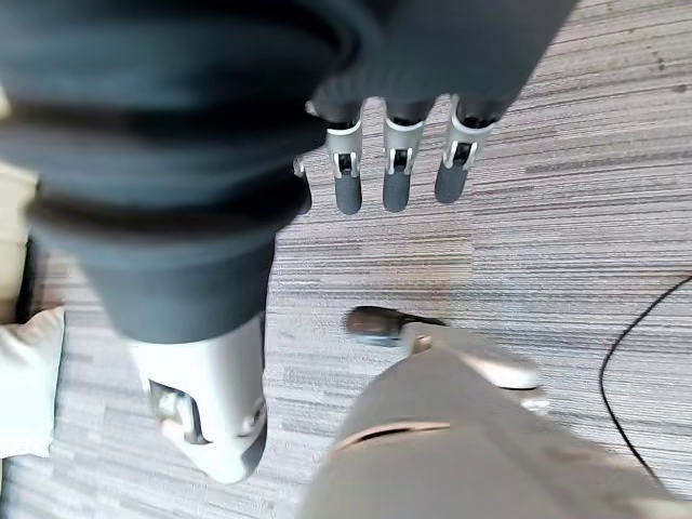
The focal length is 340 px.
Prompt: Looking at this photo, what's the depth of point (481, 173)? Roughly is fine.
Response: 24 inches

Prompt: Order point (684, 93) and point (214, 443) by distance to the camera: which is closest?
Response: point (214, 443)

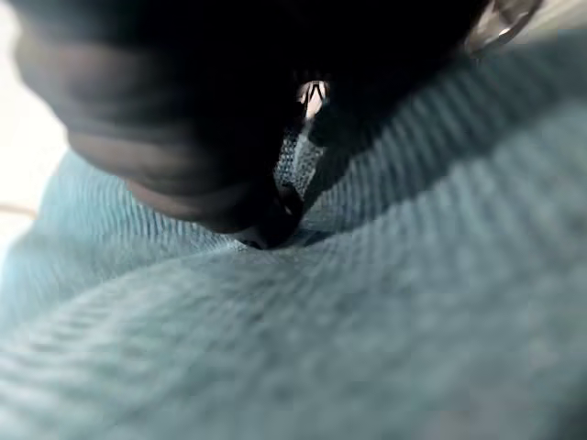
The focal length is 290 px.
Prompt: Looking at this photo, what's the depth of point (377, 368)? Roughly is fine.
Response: 2 inches

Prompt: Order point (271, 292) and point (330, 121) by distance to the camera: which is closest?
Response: point (271, 292)

